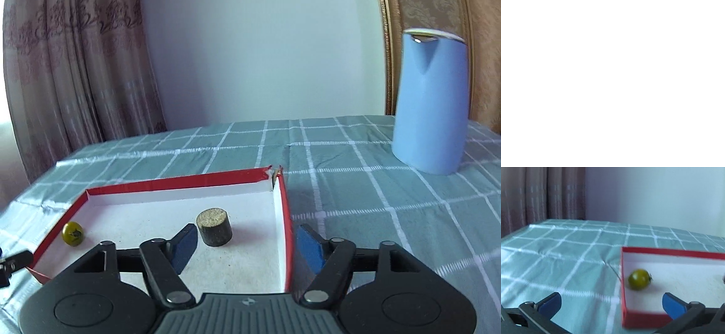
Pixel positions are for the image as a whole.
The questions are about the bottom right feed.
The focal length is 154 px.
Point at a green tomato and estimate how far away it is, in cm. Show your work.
Pixel: (639, 279)
Edge pixels: (630, 287), (648, 272)
Size in the image = sqrt((648 - 630)^2 + (287 - 272)^2) = 23 px
True size ≈ 3.7 cm
Distance from the camera = focal length * true size / size in the image = 154 * 3.7 / 23 = 24.8 cm
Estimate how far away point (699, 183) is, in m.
0.885
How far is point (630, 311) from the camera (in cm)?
15.9
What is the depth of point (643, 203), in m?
1.116
